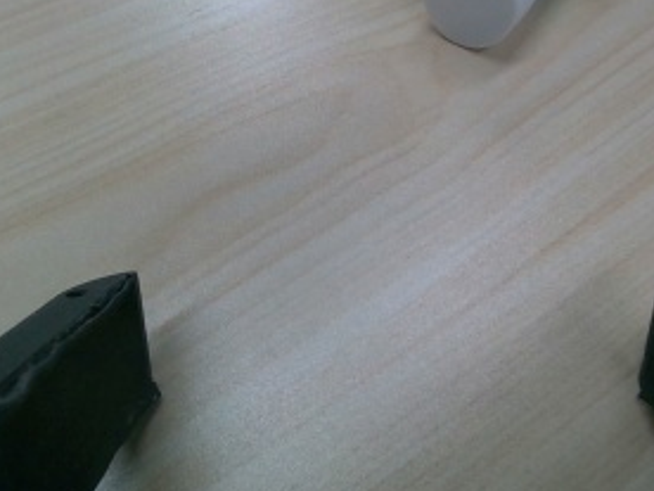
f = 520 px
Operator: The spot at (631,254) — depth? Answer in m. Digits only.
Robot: 0.111
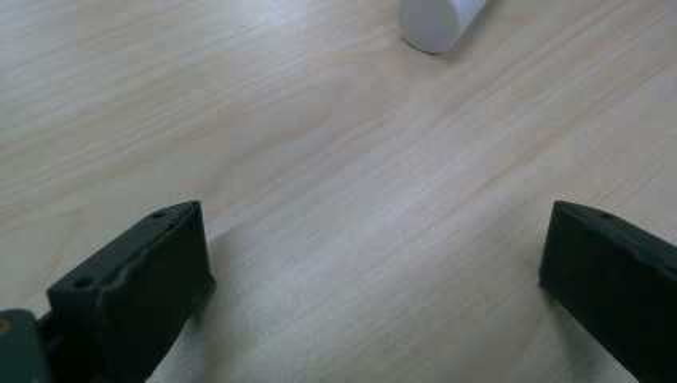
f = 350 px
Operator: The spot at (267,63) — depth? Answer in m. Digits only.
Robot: 0.138
